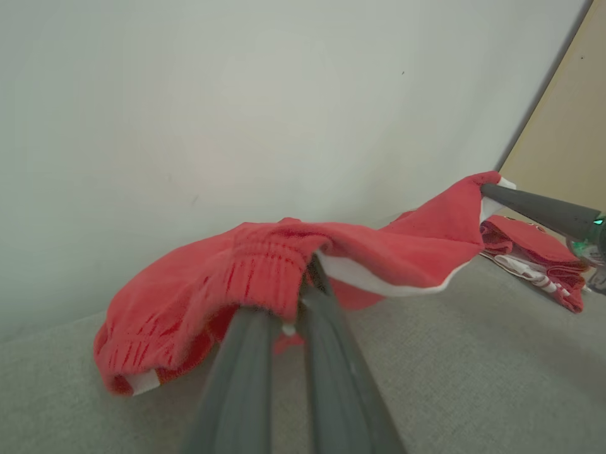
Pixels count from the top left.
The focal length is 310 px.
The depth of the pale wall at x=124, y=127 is 309 mm.
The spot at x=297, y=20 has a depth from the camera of 395 mm.
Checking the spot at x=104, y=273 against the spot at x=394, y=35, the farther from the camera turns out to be the spot at x=394, y=35.
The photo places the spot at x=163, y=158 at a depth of 354 mm.
